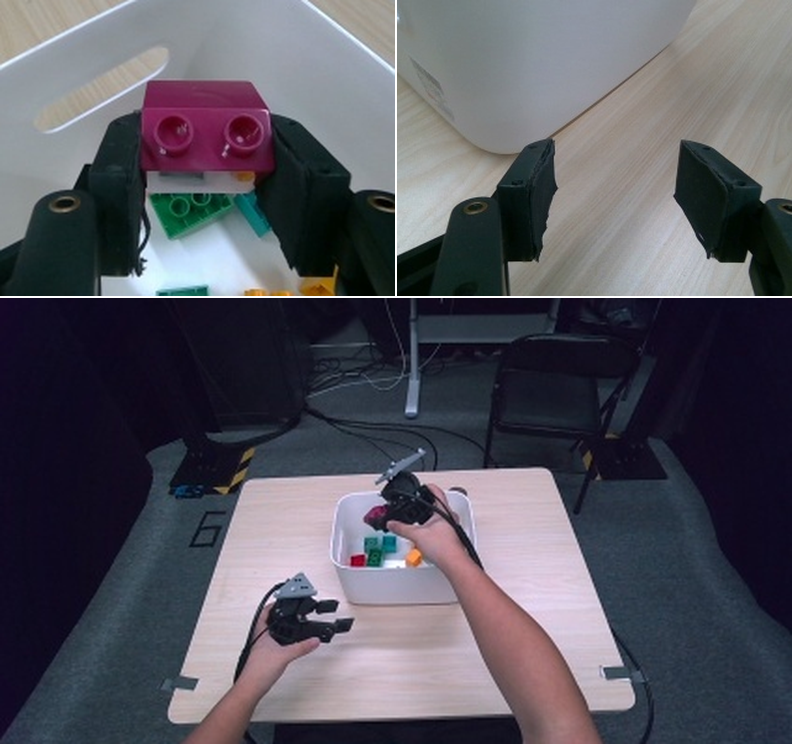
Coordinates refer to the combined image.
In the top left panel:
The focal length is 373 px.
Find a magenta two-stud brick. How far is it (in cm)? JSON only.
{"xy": [209, 125], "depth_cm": 9.0}
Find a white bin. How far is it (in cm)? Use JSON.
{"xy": [356, 93], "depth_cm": 16.9}
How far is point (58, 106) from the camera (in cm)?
31.5
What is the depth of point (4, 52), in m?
0.343
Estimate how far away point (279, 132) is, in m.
0.090
